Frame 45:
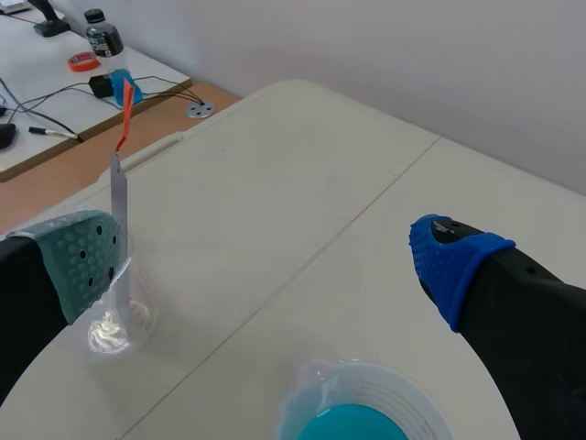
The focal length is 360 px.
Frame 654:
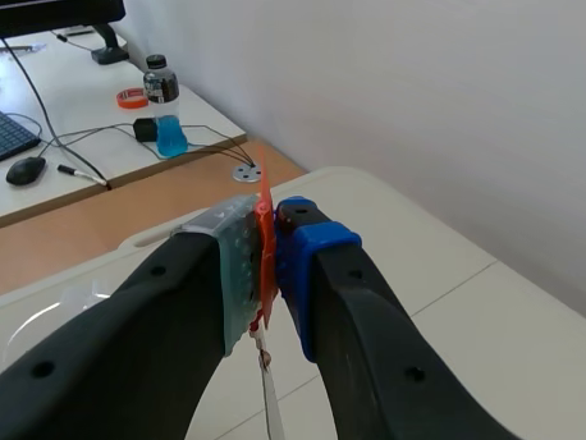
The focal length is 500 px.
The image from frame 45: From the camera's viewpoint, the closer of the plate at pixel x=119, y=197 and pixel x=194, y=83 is the plate at pixel x=119, y=197.
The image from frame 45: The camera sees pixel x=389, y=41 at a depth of 58.1 cm.
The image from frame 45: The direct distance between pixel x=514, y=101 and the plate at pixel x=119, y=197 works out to 52.7 cm.
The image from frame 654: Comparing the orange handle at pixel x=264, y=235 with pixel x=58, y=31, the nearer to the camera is the orange handle at pixel x=264, y=235.
